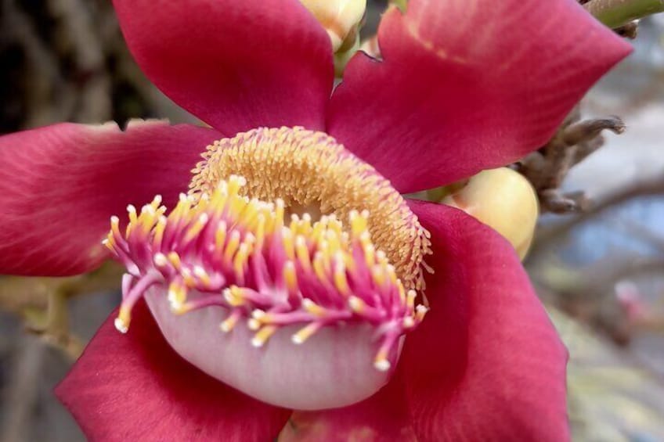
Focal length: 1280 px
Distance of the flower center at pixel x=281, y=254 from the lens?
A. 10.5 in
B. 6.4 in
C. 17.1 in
B. 6.4 in
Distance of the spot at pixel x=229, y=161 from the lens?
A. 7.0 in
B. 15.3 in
A. 7.0 in
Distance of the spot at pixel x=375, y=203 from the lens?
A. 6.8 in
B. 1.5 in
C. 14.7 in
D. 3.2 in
A. 6.8 in
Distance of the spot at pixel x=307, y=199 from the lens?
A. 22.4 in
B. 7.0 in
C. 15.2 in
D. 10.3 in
B. 7.0 in
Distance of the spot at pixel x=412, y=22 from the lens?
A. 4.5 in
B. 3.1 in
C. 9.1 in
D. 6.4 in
D. 6.4 in
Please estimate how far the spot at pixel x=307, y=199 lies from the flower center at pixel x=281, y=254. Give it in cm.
1.9 cm
